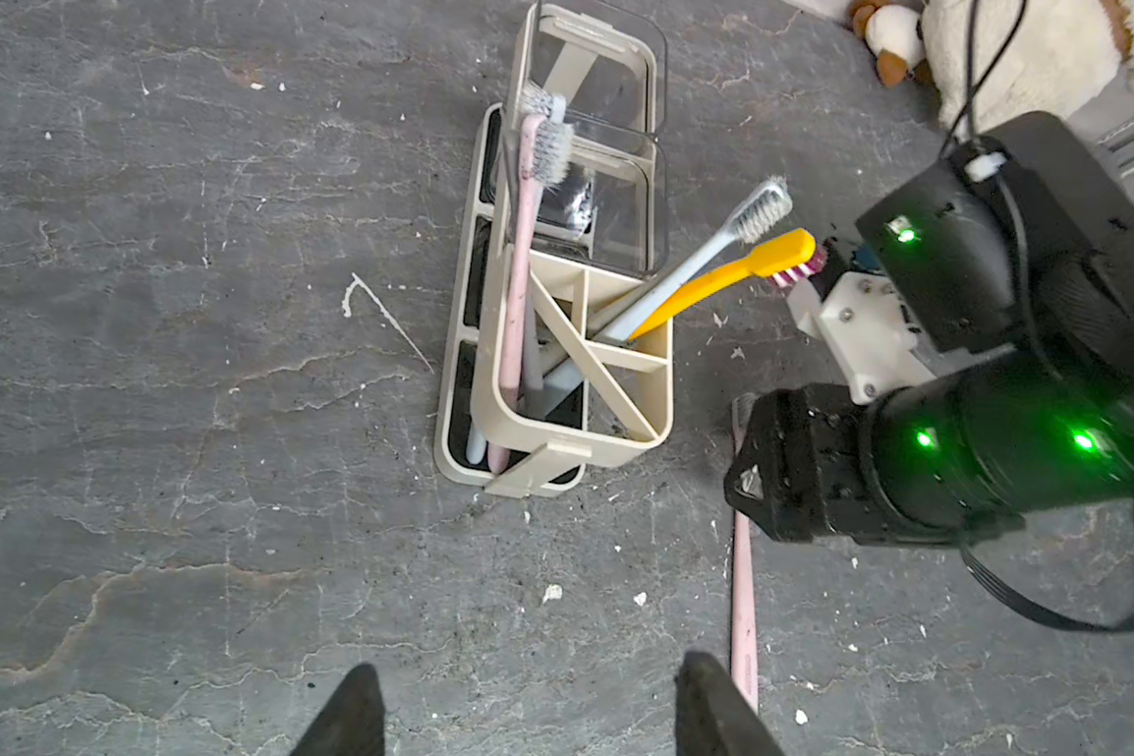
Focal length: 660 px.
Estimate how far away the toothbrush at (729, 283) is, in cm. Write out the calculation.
True size ~ 7.4 cm
Edges: (648, 318), (815, 247)
Size in pixels = sqrt((815 - 648)**2 + (318 - 247)**2) = 181 px
Distance from the camera = focal length * true size / size in pixels = 660 * 7.4 / 181 = 27.0 cm
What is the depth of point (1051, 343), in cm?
22.2
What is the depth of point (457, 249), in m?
0.401
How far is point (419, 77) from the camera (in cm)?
43.8
